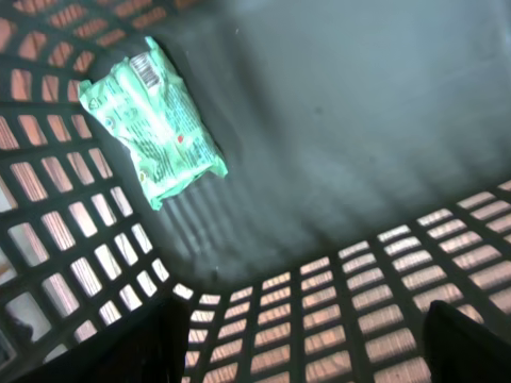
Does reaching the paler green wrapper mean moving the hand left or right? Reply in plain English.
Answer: I'd say left.
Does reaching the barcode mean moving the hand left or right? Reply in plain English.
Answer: I'd say left.
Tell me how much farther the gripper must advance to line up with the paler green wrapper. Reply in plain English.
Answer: 20.5 cm ahead.
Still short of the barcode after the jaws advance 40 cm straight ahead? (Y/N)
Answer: N.
